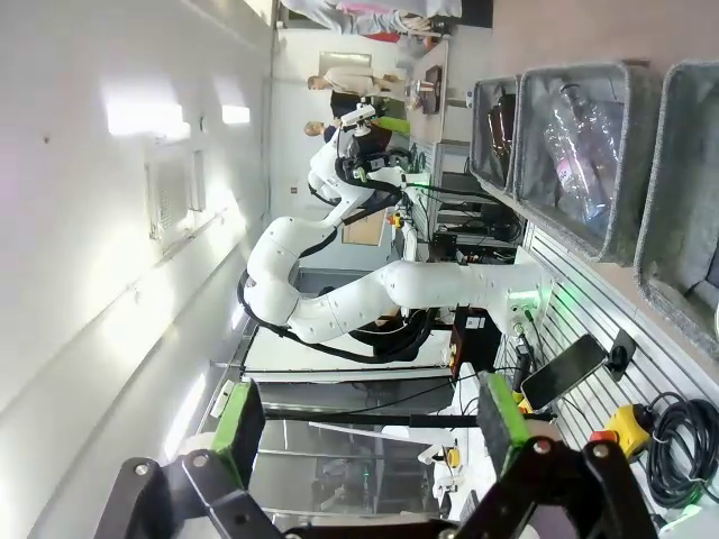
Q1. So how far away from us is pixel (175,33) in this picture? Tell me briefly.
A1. Pixel (175,33) appears at a camera distance of 249 cm.

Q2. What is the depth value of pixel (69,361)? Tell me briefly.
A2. Measured from the camera, pixel (69,361) is 183 cm away.

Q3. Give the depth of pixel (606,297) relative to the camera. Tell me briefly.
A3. Looking through the camera, pixel (606,297) is about 68 cm away.

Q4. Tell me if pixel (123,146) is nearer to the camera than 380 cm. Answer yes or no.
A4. yes

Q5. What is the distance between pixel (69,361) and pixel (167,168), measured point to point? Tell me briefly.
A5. From pixel (69,361) to pixel (167,168) it is 159 cm.

